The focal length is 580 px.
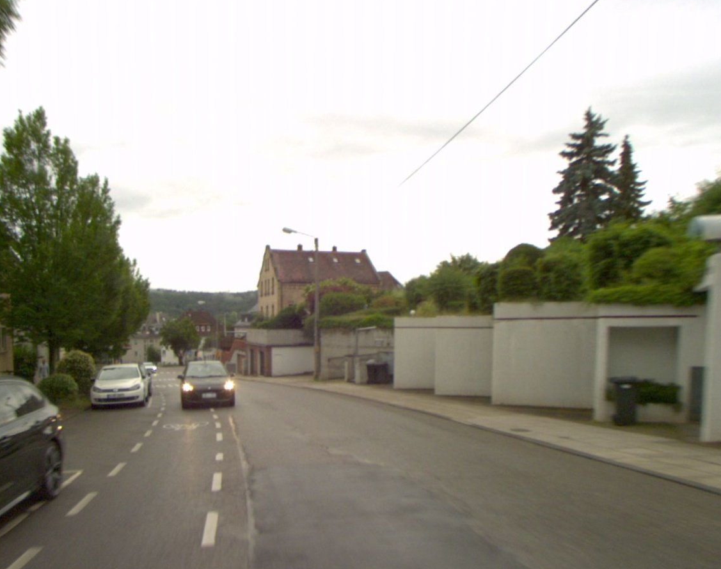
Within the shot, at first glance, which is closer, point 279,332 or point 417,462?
point 417,462

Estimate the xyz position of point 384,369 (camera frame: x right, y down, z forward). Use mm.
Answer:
(893, 3851, 26357)

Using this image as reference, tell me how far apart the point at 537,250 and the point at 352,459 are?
1160cm

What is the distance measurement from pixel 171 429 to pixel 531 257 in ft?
37.5

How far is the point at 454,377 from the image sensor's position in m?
19.7

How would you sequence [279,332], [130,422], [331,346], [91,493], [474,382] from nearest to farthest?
[91,493] < [130,422] < [474,382] < [331,346] < [279,332]

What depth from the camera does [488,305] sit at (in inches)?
794

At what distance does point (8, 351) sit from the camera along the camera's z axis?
24702mm

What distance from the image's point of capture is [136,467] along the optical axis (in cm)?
840

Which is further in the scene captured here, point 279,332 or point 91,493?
point 279,332

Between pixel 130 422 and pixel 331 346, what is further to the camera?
pixel 331 346

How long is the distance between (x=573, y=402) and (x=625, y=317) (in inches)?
167

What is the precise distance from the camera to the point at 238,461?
867 centimetres

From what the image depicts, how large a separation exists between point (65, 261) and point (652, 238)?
15534 millimetres

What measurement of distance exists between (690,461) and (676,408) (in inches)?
159

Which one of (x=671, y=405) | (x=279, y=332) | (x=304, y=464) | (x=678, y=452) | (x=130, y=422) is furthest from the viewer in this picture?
(x=279, y=332)

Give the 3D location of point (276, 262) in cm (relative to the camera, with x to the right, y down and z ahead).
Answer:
(-990, -235, 6560)

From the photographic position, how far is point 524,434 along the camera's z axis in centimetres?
1058

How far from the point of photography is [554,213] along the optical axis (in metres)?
35.5

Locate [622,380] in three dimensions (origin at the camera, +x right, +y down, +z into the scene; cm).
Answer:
(481, 187, 1167)

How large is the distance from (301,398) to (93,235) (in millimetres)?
8192

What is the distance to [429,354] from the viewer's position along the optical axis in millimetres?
22992

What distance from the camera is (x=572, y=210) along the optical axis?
35357 millimetres
